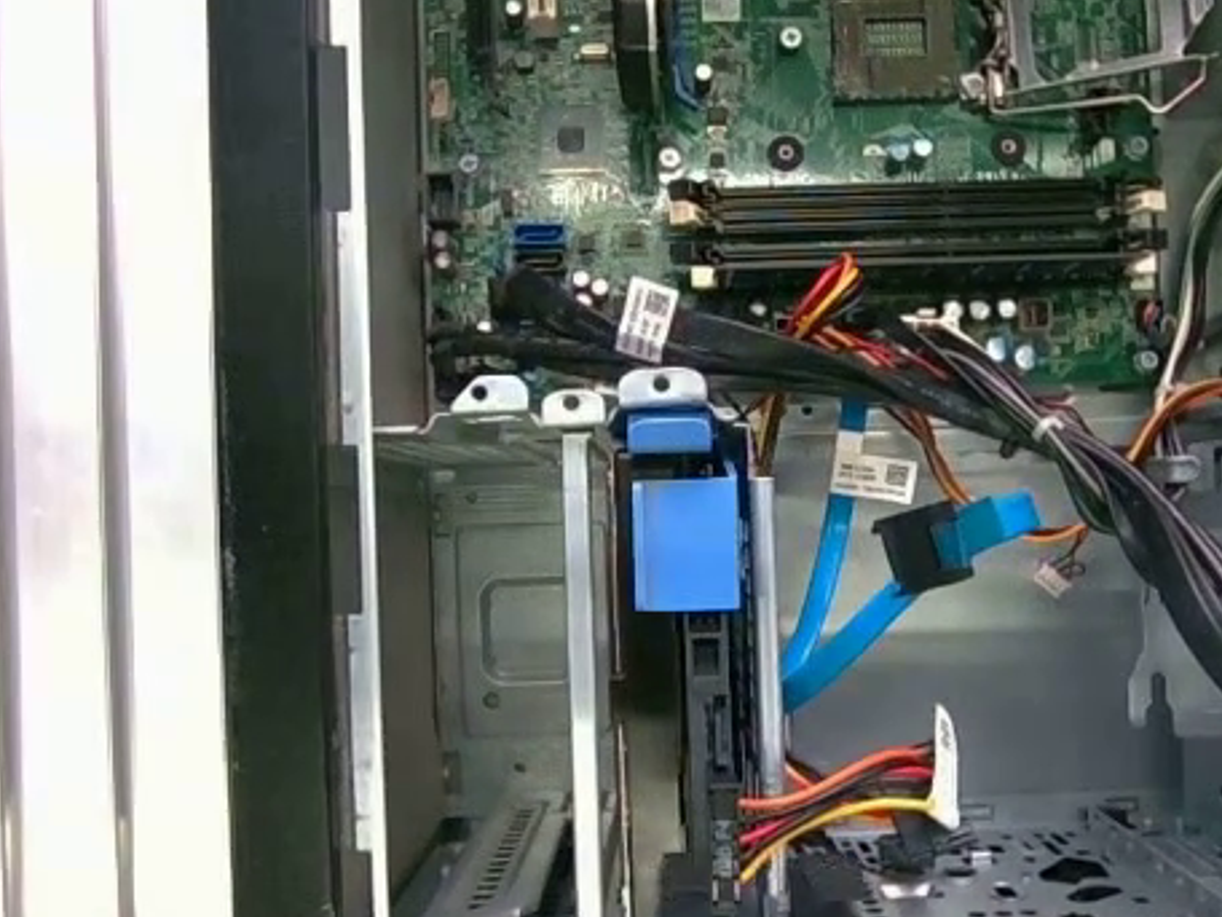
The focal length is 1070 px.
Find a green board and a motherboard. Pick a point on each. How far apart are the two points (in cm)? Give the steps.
Green board: at (539, 140), depth ≈ 35.3 cm
Motherboard: at (730, 65), depth ≈ 35.4 cm
Offset across the image ≈ 6.8 cm
Depth offset = 35.4 - 35.3 = 0.1 cm
Distance = √(offset across the image² + depth offset²) = √(6.8² + 0.1²) = 6.8 cm
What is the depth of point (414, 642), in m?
0.33
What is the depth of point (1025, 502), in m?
0.20
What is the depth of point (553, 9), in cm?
33.9
